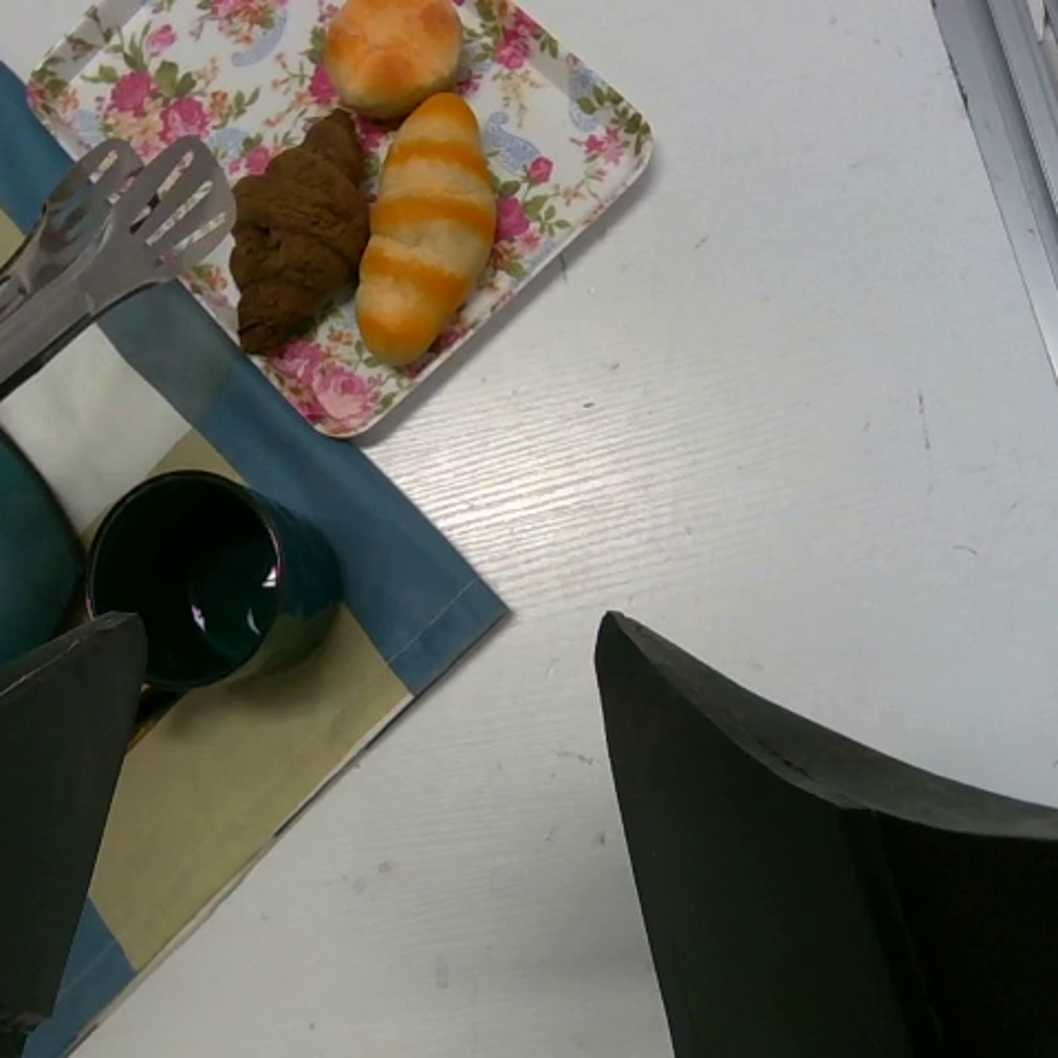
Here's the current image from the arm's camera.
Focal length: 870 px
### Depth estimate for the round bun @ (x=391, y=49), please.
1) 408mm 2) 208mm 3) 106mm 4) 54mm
1

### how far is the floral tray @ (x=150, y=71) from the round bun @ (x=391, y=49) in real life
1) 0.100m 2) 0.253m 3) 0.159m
3

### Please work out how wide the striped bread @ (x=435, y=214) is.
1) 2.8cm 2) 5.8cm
2

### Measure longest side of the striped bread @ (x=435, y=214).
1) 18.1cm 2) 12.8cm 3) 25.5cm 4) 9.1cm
2

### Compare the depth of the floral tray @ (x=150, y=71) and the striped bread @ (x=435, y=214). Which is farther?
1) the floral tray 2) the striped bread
1

